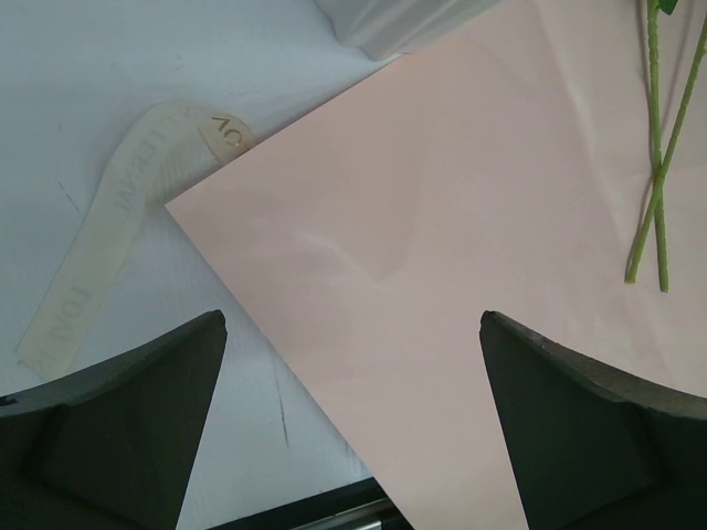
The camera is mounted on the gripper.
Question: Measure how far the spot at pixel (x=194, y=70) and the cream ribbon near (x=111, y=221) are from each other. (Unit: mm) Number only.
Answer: 92

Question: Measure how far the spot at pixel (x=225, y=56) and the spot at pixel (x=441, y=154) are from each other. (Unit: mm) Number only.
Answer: 140

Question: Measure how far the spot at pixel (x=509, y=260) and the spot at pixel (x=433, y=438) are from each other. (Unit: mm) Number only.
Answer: 143

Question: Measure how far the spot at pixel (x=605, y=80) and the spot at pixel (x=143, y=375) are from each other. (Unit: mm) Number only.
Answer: 352

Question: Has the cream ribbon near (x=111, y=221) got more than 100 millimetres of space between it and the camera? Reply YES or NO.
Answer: YES

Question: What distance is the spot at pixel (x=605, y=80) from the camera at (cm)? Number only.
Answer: 31.0

